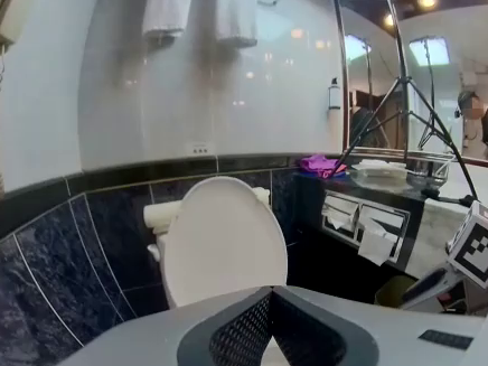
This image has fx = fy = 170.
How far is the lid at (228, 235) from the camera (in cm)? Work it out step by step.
True span ≈ 31.4 cm
Edge pixels: (166, 248), (278, 225)
Span in pixels = √((278 - 166)² + (248 - 225)²) = 114 px
Distance = focal length × true span / span in pixels = 170 × 31.4 / 114 = 46.8 cm
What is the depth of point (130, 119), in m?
0.41
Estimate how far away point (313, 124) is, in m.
0.77
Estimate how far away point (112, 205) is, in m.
0.44
